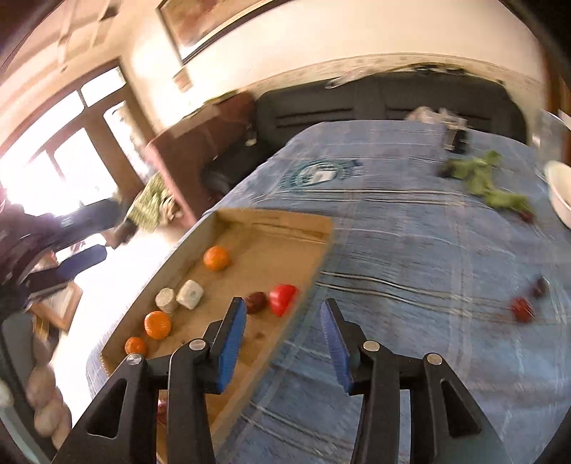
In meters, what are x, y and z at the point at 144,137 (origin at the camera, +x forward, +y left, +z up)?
(2.520, 2.052, 1.619)

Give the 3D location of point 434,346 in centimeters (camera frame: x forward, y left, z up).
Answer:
(13.7, -12.7, -8.3)

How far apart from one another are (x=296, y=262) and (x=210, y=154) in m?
1.441

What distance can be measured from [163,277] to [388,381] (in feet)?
0.987

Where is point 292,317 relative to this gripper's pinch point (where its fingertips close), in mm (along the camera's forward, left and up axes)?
(41, -7, -21)

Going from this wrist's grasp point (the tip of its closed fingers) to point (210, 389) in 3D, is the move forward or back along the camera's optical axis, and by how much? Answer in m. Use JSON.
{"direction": "back", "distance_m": 0.068}

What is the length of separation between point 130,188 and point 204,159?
202.0cm

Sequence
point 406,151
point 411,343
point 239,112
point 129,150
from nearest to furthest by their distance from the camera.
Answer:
point 411,343 < point 406,151 < point 239,112 < point 129,150

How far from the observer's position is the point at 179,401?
0.047 metres

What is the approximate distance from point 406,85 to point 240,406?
1.363 meters

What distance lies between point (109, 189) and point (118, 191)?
150 millimetres

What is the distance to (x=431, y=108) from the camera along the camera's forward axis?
0.763 metres

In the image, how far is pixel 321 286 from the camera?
0.725 ft

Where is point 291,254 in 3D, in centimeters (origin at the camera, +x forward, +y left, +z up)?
(26.1, -1.1, -1.0)

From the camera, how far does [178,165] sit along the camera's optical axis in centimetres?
127.5

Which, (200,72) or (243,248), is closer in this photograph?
(243,248)

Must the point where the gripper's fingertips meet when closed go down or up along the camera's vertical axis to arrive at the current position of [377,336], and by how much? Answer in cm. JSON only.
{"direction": "down", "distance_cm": 4.1}

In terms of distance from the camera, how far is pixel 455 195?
23.3cm

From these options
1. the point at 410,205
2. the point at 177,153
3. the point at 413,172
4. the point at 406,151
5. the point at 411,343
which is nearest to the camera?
the point at 411,343

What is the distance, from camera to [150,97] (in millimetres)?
2137

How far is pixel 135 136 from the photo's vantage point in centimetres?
240.3

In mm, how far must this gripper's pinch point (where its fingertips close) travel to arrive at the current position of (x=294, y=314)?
50

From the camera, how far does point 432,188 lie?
258 mm

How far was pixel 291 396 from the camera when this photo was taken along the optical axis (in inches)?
5.98

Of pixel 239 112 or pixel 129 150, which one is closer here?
pixel 239 112

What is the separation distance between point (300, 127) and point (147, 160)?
2581 mm
